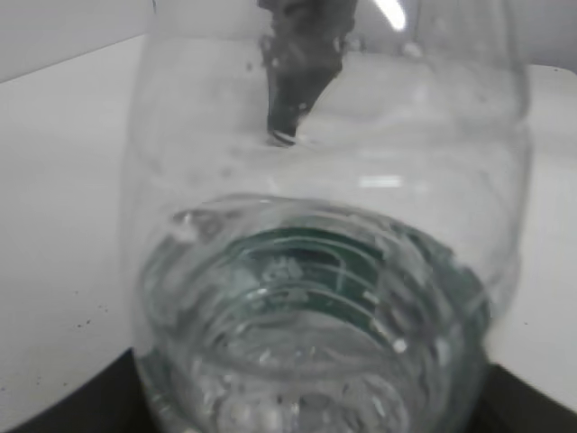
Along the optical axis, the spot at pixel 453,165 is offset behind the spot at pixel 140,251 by 9.8 centimetres.
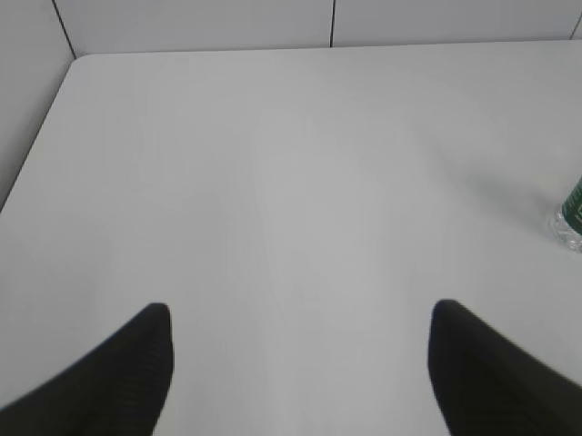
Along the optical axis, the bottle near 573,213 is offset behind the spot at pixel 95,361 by 37.5 centimetres.
